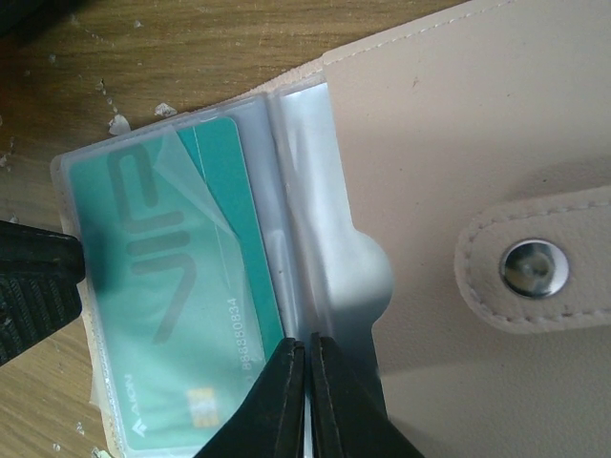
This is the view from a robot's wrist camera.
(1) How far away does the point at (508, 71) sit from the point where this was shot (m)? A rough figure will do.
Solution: 0.07
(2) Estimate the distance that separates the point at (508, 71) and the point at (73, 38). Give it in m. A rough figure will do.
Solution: 0.14
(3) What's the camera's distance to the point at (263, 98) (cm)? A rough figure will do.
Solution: 10
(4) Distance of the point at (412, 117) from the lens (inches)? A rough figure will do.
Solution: 3
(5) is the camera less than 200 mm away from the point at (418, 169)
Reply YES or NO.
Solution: YES
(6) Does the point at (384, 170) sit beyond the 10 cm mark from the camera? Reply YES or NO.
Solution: NO
